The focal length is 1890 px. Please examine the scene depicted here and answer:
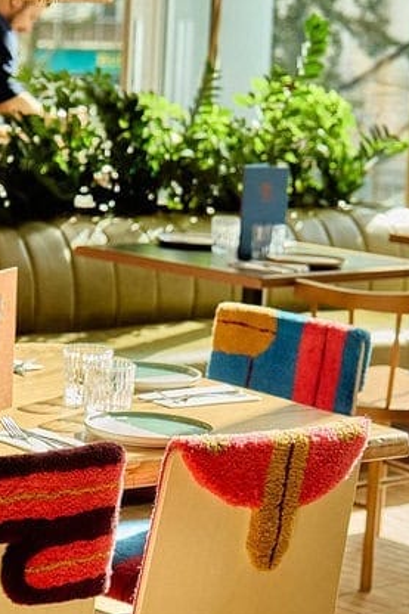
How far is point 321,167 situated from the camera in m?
7.87

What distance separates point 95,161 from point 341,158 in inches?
47.7

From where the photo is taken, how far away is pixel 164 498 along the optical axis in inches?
112

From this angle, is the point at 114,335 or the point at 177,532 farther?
the point at 114,335

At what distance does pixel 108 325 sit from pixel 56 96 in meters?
0.90

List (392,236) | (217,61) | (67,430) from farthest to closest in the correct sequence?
(217,61), (392,236), (67,430)

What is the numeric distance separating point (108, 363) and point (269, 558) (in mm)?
662

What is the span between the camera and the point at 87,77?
7.41 m

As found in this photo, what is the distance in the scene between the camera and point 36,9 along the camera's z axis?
8169 millimetres

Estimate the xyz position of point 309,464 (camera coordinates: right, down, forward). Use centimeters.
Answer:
(16, 25, 296)

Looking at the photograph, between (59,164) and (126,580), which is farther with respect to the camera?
(59,164)

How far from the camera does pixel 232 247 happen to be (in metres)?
6.24

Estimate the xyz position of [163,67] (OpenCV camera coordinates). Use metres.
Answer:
(-0.21, -1.22, 9.81)

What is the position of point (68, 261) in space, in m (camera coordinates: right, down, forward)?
(-0.49, -0.16, 6.84)

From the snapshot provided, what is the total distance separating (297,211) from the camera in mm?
7703

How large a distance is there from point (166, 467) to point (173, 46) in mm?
7149

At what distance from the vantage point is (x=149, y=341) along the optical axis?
683cm

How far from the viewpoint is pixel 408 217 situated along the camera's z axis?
788cm

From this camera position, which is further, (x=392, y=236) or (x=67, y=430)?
(x=392, y=236)

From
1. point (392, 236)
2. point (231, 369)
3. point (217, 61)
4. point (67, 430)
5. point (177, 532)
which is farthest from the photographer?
point (217, 61)

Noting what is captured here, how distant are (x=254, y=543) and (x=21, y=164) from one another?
4.08 meters

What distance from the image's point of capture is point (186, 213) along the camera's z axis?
7389 mm

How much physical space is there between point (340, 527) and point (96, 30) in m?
7.27
